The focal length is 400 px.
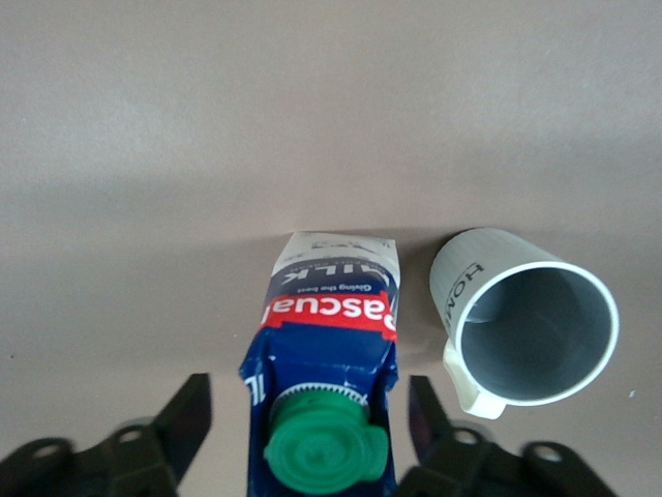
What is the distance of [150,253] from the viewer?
0.306 meters

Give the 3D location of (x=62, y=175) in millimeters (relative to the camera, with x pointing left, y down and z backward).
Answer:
(201, -57, -294)

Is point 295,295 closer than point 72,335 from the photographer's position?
Yes

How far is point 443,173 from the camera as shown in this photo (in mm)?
279

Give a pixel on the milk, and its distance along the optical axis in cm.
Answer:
[329, 351], 11.8 cm

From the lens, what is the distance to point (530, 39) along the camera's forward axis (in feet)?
0.832

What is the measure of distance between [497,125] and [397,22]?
94 mm

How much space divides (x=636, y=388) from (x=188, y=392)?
1.134 feet

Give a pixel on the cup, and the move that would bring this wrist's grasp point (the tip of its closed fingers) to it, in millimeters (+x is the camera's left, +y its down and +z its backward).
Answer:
[533, 316], offset (-148, -18, -111)

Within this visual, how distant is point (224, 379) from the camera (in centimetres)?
33.3

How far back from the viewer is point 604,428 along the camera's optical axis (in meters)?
0.326

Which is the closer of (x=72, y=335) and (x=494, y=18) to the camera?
(x=494, y=18)

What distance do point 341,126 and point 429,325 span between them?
162mm

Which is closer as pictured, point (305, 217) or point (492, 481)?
point (492, 481)

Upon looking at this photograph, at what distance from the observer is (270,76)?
0.879 ft

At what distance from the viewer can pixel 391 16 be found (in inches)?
10.02

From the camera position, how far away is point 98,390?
34.3 centimetres

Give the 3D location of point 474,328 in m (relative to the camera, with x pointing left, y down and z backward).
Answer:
(-0.104, 0.056, -0.298)

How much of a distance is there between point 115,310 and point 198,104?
6.93 inches
